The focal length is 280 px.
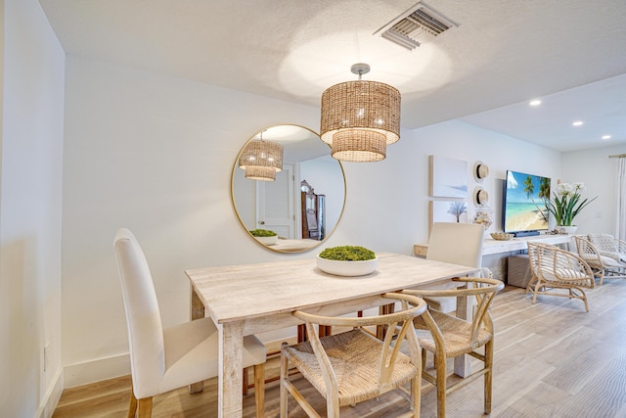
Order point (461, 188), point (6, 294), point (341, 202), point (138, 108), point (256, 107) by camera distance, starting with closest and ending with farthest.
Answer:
point (6, 294), point (138, 108), point (256, 107), point (341, 202), point (461, 188)

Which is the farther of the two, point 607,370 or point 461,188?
point 461,188

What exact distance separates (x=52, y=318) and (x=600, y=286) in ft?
21.5

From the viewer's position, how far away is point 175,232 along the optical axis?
2.06 m

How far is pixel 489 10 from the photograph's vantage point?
134cm

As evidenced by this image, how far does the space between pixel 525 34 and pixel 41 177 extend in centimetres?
266

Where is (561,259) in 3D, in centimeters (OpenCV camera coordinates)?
(322, 66, 362)

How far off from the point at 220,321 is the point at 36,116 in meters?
1.38

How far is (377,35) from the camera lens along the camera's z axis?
1.55m

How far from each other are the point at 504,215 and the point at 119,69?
5.32 metres

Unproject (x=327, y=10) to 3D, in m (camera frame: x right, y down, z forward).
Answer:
(0.07, -0.96, 1.36)

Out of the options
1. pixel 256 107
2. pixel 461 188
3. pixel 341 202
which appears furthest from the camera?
pixel 461 188

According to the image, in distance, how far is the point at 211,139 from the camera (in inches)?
86.0

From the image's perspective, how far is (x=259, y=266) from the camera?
75.2 inches

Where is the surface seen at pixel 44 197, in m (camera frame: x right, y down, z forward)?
(-1.42, -0.06, 1.48)

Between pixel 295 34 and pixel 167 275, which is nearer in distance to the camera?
pixel 295 34

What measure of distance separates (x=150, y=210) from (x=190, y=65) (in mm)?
1040

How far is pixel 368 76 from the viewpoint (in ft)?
6.77

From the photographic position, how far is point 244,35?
61.9 inches

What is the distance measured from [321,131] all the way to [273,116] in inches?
35.5

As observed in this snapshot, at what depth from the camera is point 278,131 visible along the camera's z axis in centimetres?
242

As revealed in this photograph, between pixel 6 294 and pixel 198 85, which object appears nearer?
pixel 6 294

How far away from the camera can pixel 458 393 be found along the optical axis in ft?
5.90
